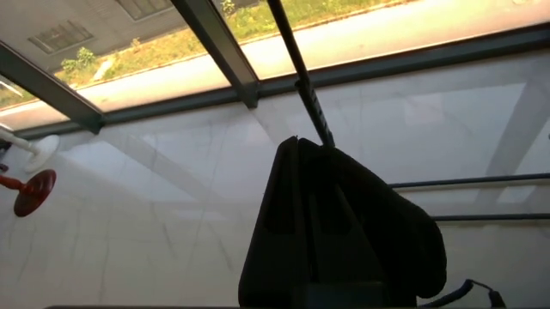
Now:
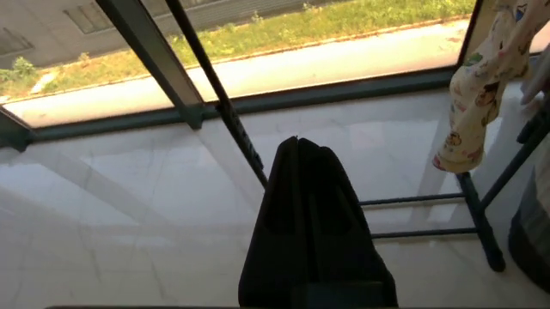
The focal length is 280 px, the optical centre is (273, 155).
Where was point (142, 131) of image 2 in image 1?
[199, 112]
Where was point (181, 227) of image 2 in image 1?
[242, 204]
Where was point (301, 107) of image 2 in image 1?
[360, 80]
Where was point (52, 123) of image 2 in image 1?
[119, 107]
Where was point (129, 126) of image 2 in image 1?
[187, 107]
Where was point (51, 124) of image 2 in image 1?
[118, 108]
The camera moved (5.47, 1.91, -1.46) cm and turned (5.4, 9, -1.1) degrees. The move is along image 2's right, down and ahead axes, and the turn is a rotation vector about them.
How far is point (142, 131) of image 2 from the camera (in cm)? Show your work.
In image 1: (199, 112)
Lens distortion: small
Without the rotation = (199, 112) rotated by (-5.4, -9, 1.1) degrees = (151, 135)
Shift in x = 151 - 142 = 9 px, too small to triangulate
Depth by eye ≈ 141.1 cm
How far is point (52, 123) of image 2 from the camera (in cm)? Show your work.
In image 1: (119, 107)
Lens distortion: small
Without the rotation = (119, 107) rotated by (-5.4, -9, 1.1) degrees = (59, 127)
Shift in x = 59 - 52 = 7 px, too small to triangulate
Depth by eye ≈ 158.6 cm
